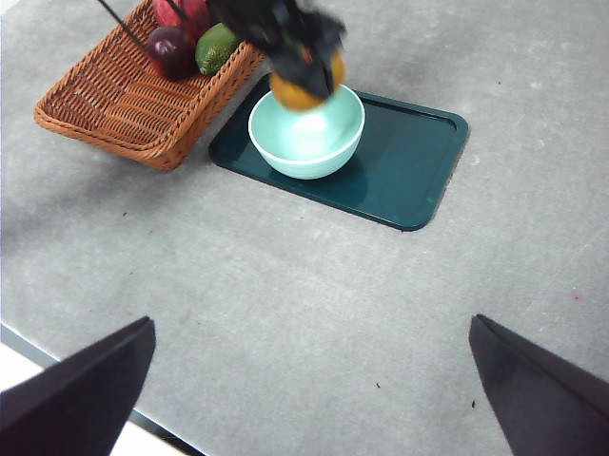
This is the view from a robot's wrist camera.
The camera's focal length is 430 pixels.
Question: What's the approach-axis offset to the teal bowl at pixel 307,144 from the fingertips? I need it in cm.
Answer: Roughly 38.1 cm ahead of the tips.

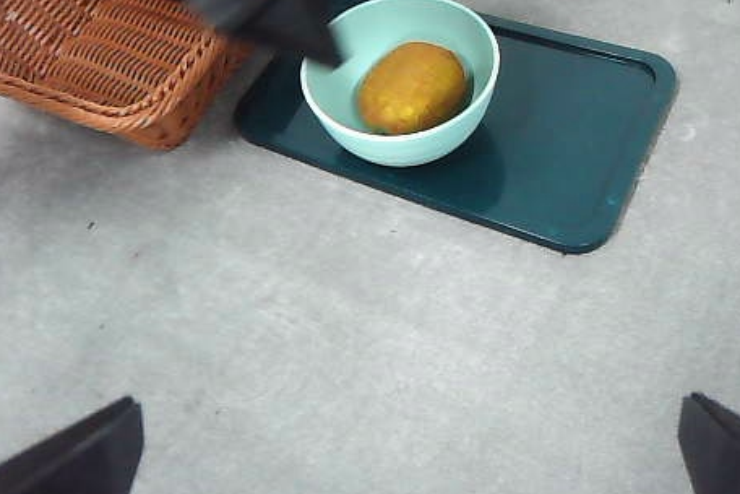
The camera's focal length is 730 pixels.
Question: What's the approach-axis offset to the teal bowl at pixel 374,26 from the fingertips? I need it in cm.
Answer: Roughly 38.7 cm ahead of the tips.

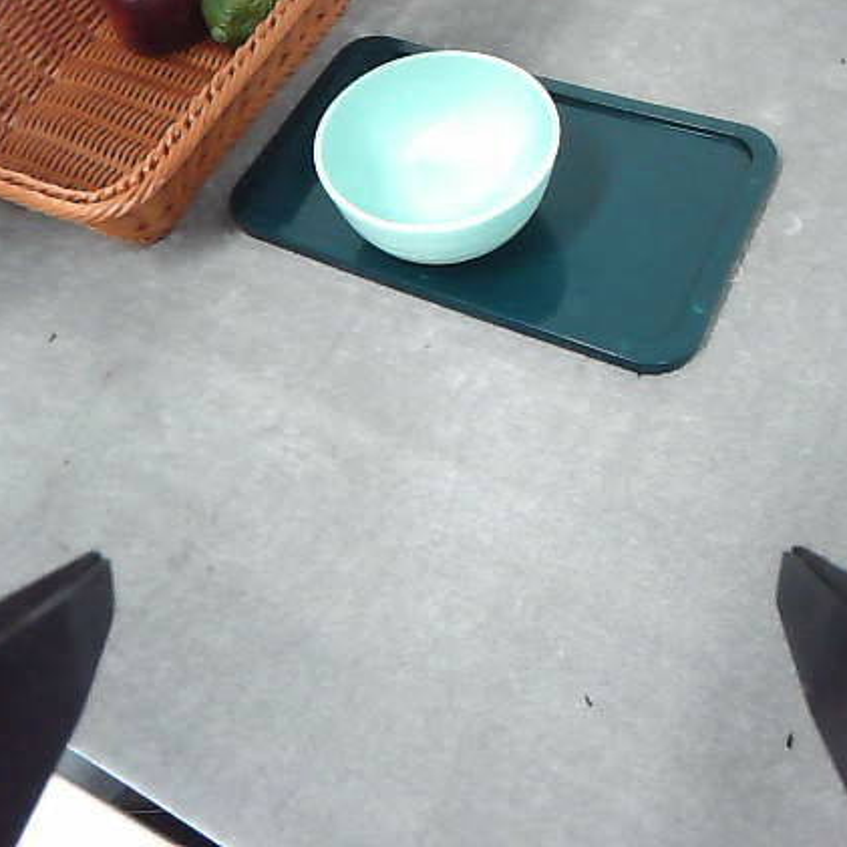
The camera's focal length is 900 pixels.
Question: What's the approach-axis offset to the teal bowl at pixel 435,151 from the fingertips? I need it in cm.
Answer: Roughly 39.2 cm ahead of the tips.

